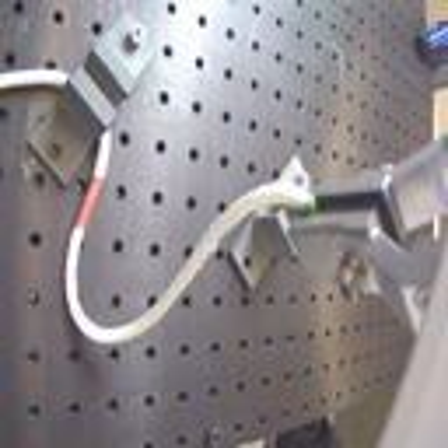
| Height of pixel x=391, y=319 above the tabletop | 0.0 centimeters |
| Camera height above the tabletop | 20.9 centimeters |
